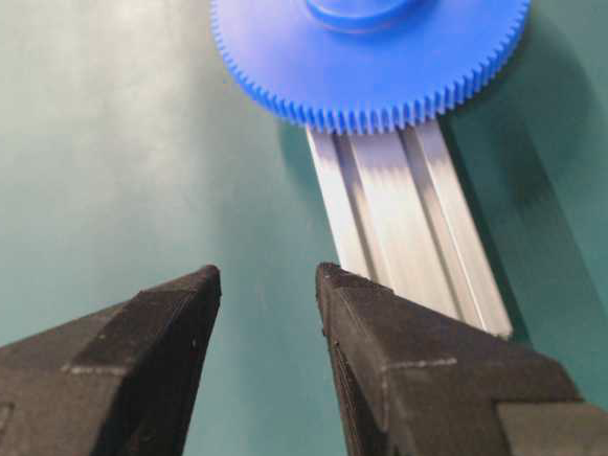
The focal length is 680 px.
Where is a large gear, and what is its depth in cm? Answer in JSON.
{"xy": [360, 67], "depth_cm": 30.1}
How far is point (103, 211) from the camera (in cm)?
36.0
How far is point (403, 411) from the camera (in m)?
0.084
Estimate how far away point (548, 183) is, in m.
0.309
